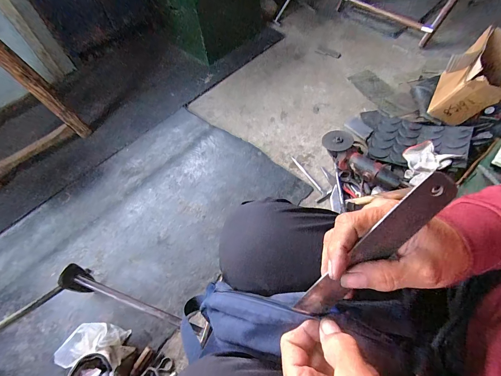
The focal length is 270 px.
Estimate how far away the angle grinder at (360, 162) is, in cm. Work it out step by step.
Edge pixels: (327, 132), (393, 189)
Actual size ~ 27.3 cm
Apparent size = sqrt((393 - 327)**2 + (189 - 132)**2) = 87 px
Depth = focal length * actual size / apparent size = 270 * 27.3 / 87 = 84.7 cm
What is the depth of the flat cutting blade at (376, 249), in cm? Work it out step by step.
Edge pixels: (304, 313), (450, 177)
Actual size ~ 16.3 cm
Apparent size = sqrt((450 - 304)**2 + (313 - 177)**2) = 200 px
Depth = focal length * actual size / apparent size = 270 * 16.3 / 200 = 22.0 cm
